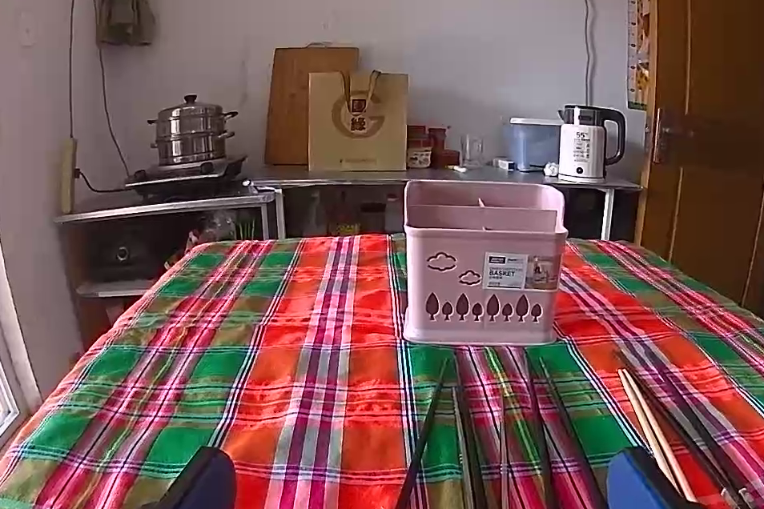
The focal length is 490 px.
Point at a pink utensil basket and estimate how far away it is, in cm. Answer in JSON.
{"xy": [484, 246], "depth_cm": 42.7}
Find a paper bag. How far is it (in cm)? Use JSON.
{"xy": [355, 113], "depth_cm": 142.2}
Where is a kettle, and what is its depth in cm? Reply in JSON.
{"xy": [582, 138], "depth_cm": 135.5}
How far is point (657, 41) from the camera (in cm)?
125.0
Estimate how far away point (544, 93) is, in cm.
171.2
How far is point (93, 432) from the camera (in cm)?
30.3
